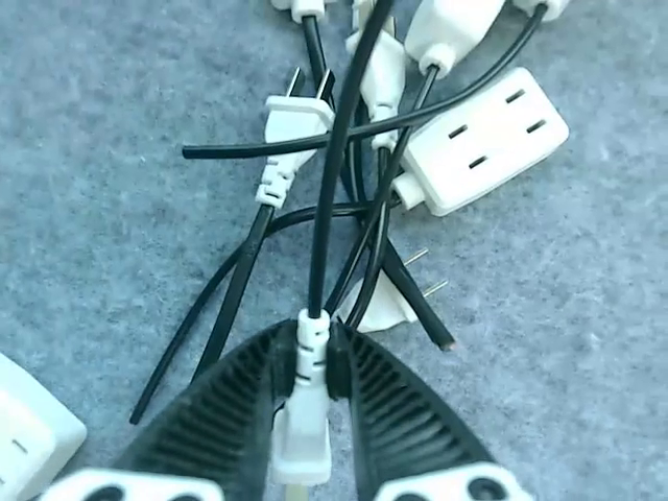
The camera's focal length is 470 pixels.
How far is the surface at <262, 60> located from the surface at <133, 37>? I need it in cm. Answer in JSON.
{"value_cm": 5.1}
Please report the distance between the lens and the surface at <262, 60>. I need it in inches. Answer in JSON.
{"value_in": 7.0}
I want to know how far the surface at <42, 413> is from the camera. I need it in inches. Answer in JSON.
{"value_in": 6.1}
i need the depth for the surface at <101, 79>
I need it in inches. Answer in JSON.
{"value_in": 7.1}
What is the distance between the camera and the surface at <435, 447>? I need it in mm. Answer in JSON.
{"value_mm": 85}
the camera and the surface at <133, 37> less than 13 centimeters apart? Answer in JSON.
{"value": false}
